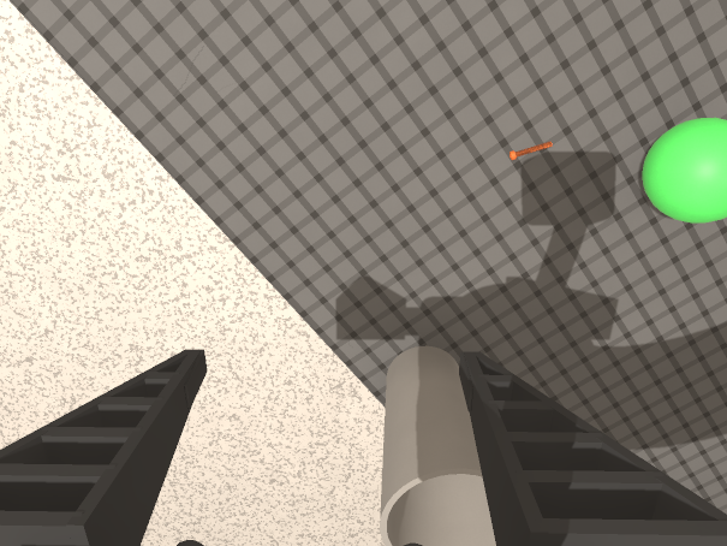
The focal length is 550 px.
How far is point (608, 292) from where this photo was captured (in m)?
0.321

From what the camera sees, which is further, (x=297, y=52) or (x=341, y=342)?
(x=341, y=342)

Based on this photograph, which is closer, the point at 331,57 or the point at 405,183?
the point at 331,57

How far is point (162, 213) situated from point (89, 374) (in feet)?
1.355

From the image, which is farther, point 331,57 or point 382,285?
point 382,285

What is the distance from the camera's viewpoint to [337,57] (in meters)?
0.264

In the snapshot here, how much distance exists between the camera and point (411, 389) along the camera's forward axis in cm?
29.3

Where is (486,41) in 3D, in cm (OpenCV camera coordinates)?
(5.9, -11.1, 26.2)

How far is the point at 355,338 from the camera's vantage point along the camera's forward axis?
330mm

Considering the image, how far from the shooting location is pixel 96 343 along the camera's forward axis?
1.127m

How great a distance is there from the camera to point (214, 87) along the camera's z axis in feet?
0.879

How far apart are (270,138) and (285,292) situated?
8.8 centimetres

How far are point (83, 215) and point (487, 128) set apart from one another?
0.937 metres

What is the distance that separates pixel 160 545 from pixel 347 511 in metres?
0.484

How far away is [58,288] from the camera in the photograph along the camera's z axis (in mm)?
1072

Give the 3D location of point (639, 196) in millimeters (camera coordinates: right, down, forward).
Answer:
(149, -41, 297)

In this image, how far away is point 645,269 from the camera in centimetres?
31.5
